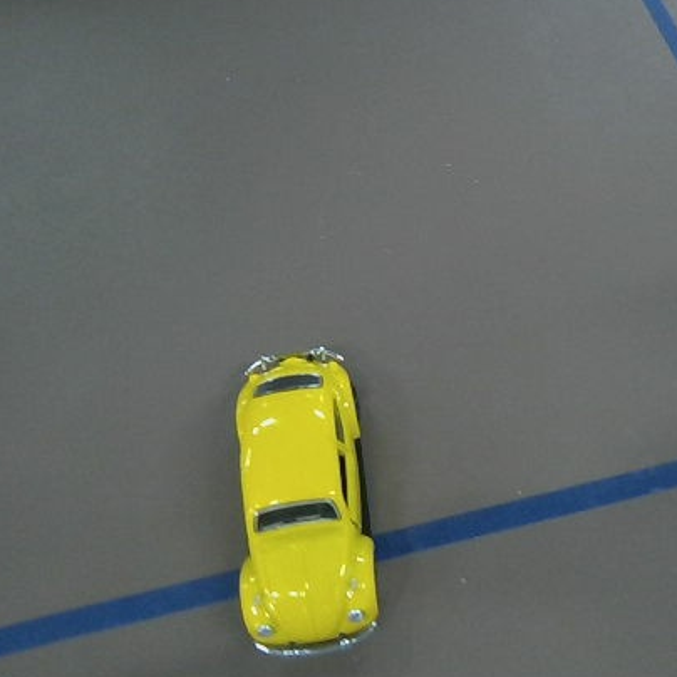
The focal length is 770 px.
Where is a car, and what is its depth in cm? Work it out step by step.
Location: (309, 585)
Endpoints: (289, 356), (313, 652)
Size in the image = √((313 − 289)² + (652 − 356)²) = 297 px
Physical size ≈ 11.1 cm
Depth = focal length × physical size ÷ size in the image = 770 × 11.1 ÷ 297 = 28.8 cm
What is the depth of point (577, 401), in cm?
32.2
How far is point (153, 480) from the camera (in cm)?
31.2
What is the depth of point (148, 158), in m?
0.40
